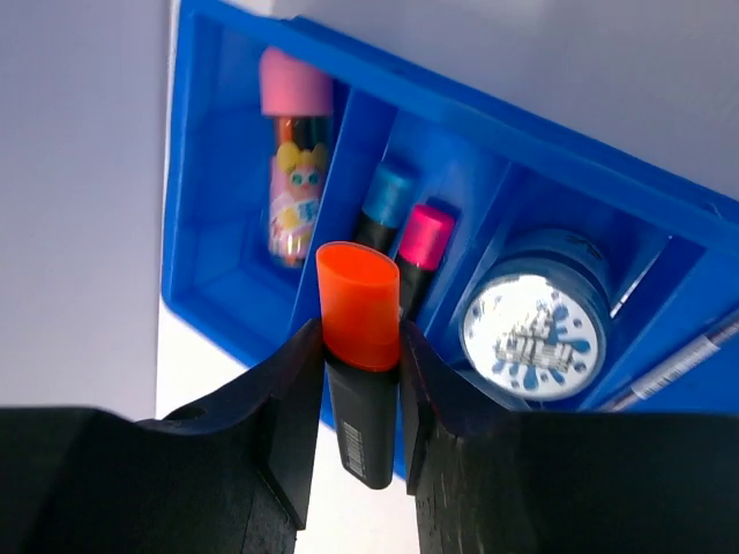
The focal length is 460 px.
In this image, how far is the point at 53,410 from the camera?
0.034 m

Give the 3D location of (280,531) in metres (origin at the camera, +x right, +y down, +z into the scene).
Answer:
(-0.019, 0.049, 0.084)

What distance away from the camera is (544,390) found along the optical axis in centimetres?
20.7

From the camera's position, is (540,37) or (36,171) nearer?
(540,37)

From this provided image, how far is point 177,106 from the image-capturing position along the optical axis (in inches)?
9.51

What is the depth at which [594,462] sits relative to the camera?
0.031m

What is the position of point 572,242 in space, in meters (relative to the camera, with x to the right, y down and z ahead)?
(0.096, -0.015, 0.224)

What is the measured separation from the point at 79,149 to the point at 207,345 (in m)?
0.208

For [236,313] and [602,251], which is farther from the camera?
[236,313]

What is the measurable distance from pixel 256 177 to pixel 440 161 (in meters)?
0.130

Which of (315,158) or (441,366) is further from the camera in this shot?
(315,158)

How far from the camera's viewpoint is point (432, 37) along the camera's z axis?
0.813ft

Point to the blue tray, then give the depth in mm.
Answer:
(462, 120), 173 mm

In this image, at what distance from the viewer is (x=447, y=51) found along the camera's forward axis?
0.246 metres

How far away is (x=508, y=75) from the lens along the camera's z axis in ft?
0.775

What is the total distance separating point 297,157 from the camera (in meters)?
0.265

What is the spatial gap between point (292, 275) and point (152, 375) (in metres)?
0.282

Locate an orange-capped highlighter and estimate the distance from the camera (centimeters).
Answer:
(357, 302), 12.5 centimeters

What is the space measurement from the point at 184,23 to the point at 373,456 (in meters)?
0.217
